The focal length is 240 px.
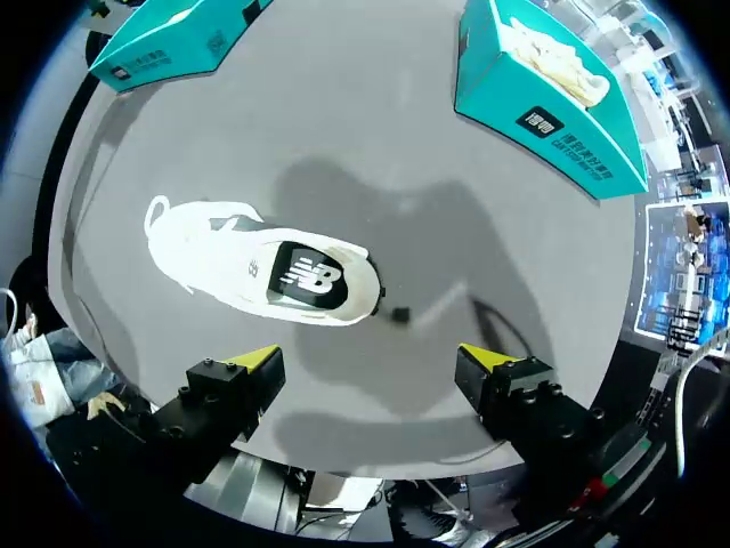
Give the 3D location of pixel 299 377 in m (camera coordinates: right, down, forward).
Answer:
(-0.094, 0.151, 0.285)

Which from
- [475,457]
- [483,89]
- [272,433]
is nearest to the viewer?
[483,89]

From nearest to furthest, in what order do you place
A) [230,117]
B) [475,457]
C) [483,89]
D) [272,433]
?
[483,89], [230,117], [272,433], [475,457]

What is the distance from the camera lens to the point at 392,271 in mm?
290

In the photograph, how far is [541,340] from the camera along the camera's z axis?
31.8 cm

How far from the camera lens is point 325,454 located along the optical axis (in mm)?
292

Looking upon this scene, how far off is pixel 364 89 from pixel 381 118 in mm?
55

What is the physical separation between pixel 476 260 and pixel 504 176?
13.6cm

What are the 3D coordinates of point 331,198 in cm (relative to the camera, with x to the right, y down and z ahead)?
(-4.6, -7.7, 28.0)

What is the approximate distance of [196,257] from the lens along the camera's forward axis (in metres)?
0.205

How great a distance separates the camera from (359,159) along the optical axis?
28.0 cm

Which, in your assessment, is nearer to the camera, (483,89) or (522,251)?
(483,89)

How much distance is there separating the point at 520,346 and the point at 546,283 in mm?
109

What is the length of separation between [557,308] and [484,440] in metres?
0.269

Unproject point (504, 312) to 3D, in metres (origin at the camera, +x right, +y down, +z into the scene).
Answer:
(0.195, 0.072, 0.308)

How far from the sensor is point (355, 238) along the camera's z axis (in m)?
0.284

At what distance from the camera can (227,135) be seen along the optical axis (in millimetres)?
260

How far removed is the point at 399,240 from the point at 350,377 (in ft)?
0.613

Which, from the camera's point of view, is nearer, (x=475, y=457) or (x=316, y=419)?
(x=316, y=419)

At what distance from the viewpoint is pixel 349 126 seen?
0.277m

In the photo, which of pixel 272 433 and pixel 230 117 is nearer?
pixel 230 117

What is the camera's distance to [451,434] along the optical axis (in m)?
0.309

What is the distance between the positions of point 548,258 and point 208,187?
1.689 ft
